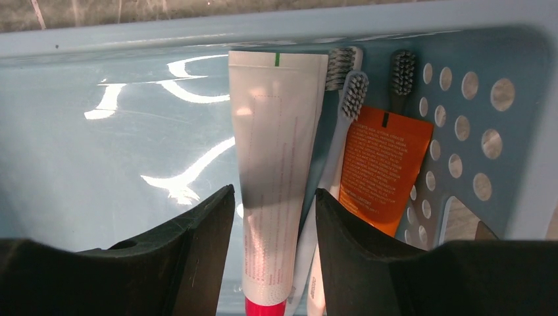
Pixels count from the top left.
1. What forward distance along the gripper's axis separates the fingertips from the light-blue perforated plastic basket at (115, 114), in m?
About 0.04 metres.
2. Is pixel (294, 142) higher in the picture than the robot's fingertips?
Yes.
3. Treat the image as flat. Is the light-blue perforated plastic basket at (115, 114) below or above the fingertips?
Above.
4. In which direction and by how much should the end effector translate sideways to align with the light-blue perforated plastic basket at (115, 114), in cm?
Left: 9 centimetres.
